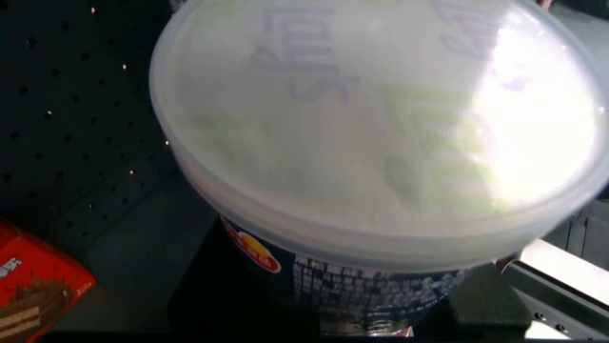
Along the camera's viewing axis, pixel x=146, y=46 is 29.0 centimetres out.
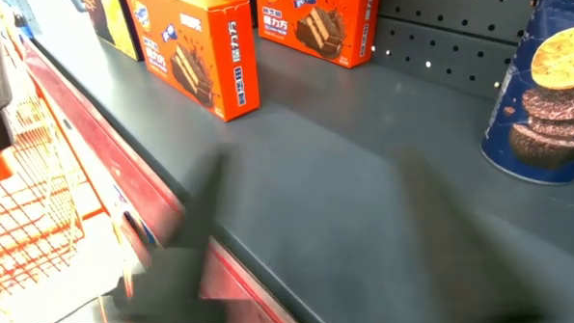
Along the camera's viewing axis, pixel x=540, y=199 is 23.1 centimetres out.
